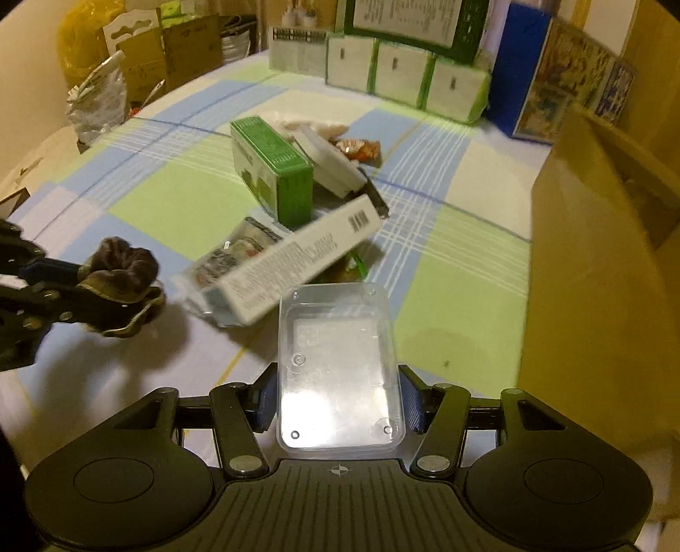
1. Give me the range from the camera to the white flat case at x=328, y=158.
About 0.241 meters from the camera.
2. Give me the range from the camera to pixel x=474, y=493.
About 0.044 meters from the camera.
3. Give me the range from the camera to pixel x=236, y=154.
About 0.281 meters from the camera.
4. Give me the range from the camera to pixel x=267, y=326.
About 0.199 meters from the camera.
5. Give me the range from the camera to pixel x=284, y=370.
About 0.127 meters from the camera.
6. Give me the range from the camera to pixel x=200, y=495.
About 0.043 meters from the camera.
